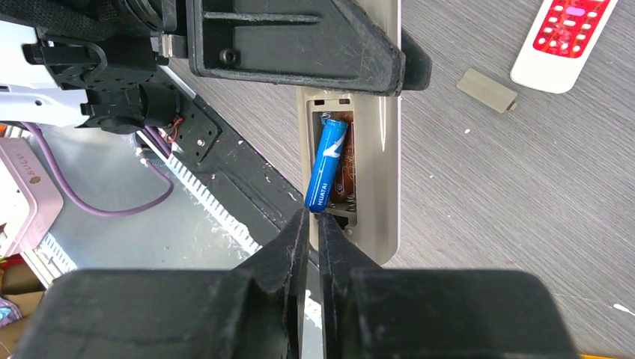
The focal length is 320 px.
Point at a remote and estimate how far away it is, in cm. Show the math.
Location: (570, 22)
Endpoints: (533, 24), (589, 53)
Apparent size = sqrt((589 - 533)**2 + (53 - 24)**2) = 63 px
Real size ~ 5.5 cm
Depth = focal length * real size / apparent size = 320 * 5.5 / 63 = 27.9 cm
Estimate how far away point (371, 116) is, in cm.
12.9
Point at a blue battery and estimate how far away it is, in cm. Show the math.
Location: (334, 132)
Endpoints: (317, 213), (334, 119)
Apparent size = sqrt((334 - 317)**2 + (213 - 119)**2) = 96 px
Real size ~ 4.2 cm
Depth = focal length * real size / apparent size = 320 * 4.2 / 96 = 14.0 cm
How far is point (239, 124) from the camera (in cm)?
45.9
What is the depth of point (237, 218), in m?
0.48
